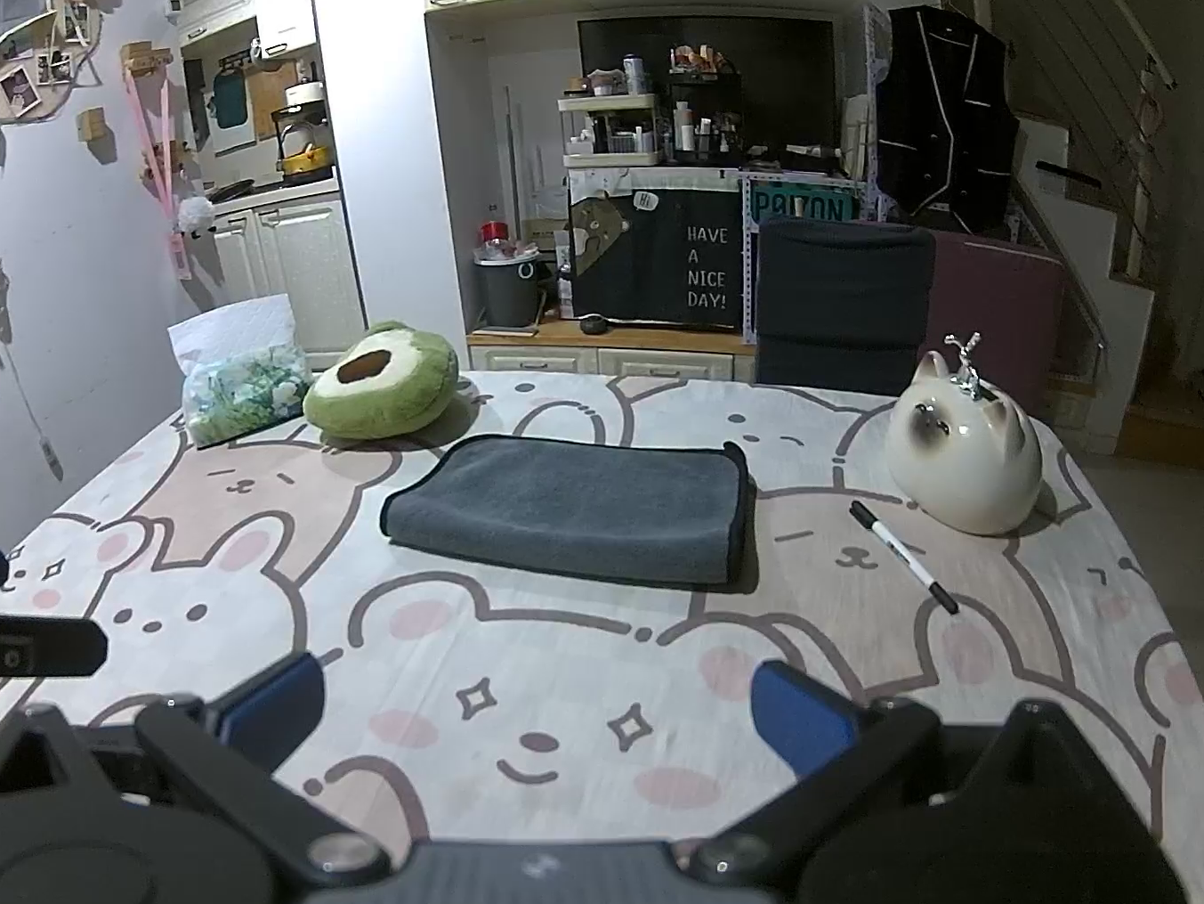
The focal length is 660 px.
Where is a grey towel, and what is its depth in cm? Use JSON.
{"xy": [547, 505], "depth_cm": 56.4}
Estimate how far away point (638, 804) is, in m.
0.34
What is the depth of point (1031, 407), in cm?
168.7
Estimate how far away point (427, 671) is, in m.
0.44
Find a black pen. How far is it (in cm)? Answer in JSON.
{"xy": [868, 521], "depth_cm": 51.8}
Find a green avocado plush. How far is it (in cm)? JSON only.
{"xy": [394, 380], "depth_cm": 66.6}
